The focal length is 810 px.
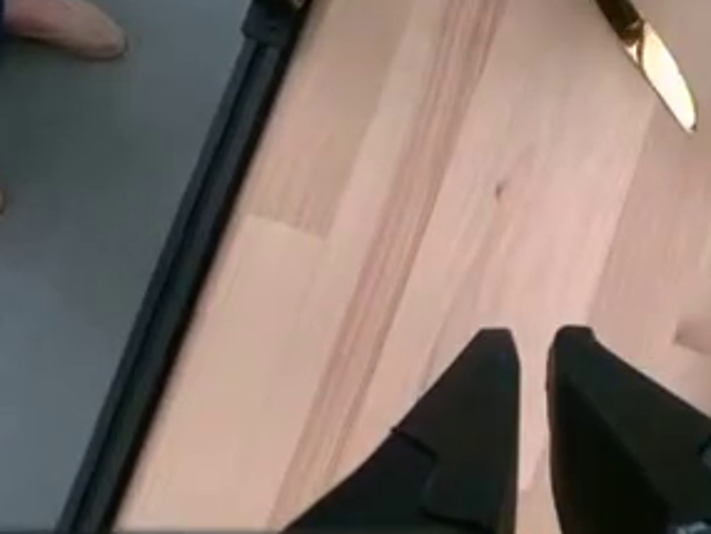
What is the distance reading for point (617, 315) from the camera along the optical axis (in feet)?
1.35

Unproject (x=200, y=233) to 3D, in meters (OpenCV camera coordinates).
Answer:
(-0.077, -0.018, 0.429)

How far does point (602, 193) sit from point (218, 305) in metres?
0.21

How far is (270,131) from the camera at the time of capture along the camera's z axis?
0.43m

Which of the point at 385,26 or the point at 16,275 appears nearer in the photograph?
the point at 385,26

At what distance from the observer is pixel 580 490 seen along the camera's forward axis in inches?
3.48

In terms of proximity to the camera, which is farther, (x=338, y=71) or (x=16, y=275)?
(x=16, y=275)

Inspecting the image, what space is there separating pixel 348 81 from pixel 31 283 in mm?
1006

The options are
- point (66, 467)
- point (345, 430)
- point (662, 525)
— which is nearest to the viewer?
point (662, 525)

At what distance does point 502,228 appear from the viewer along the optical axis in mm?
420

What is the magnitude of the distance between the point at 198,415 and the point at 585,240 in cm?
21.7

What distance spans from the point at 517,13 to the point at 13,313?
3.555 feet

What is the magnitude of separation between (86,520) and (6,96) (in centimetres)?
106.7

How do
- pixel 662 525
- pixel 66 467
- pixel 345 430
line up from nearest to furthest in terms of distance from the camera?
pixel 662 525 → pixel 345 430 → pixel 66 467

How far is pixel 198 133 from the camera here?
1296mm

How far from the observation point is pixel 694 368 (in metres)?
0.41

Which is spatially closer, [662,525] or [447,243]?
[662,525]

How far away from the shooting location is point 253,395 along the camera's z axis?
0.42m

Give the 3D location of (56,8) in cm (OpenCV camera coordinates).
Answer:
(-43.9, -38.4, 125.2)

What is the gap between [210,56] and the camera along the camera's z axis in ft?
4.27

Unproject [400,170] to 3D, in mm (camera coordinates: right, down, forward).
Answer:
(25, -51, 427)

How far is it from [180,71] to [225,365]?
96.9cm

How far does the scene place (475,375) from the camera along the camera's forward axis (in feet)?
0.29
